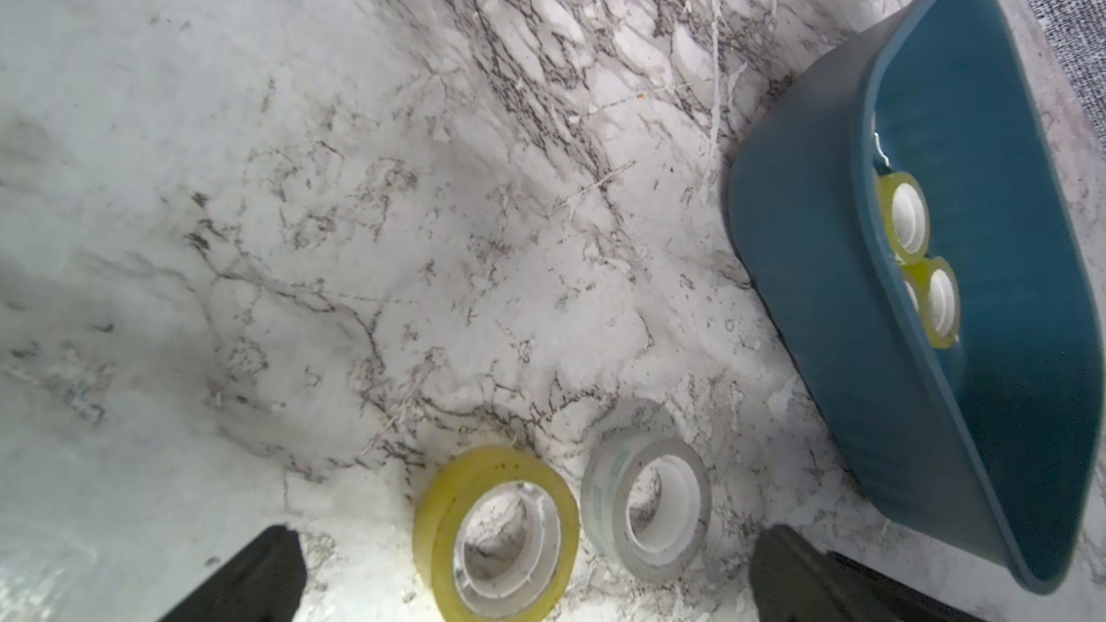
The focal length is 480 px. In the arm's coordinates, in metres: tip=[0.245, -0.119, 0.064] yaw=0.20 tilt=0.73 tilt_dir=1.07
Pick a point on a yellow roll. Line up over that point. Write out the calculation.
Yellow roll: pixel (492, 608)
Going straight down, the gripper lands at: (441, 482)
Offset right in the picture: about 0.014 m
Offset up in the picture: about -0.035 m
Picture right, in the arm's axes = (cos(yaw), sin(yaw)) = (cos(0.20), sin(0.20)) = (0.980, 0.199)
Picture up, in the arm's axes = (-sin(yaw), cos(yaw)) = (-0.199, 0.980)
Move = offset right * picture right + offset up * picture up = 0.014 * (0.980, 0.199) + (-0.035) * (-0.199, 0.980) = (0.021, -0.032) m
Target = tip + move = (0.245, -0.119) + (0.021, -0.032) = (0.266, -0.151) m
Distance to move = sqrt(0.021^2 + (-0.032)^2) = 0.038 m
Lined up before the move (within 0.02 m)? 0.038 >= 0.02, so no
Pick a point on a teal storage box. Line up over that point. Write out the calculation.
Teal storage box: pixel (964, 431)
Going straight down, the gripper lands at: (441, 482)
Offset right in the picture: about 0.177 m
Offset up in the picture: about 0.004 m
Picture right, in the arm's axes = (cos(yaw), sin(yaw)) = (cos(0.20), sin(0.20)) = (0.980, 0.199)
Picture up, in the arm's axes = (-sin(yaw), cos(yaw)) = (-0.199, 0.980)
Move = offset right * picture right + offset up * picture up = 0.177 * (0.980, 0.199) + 0.004 * (-0.199, 0.980) = (0.173, 0.039) m
Target = tip + move = (0.245, -0.119) + (0.173, 0.039) = (0.418, -0.080) m
Distance to move = sqrt(0.173^2 + 0.039^2) = 0.177 m
Lined up before the move (within 0.02 m)? 0.177 >= 0.02, so no
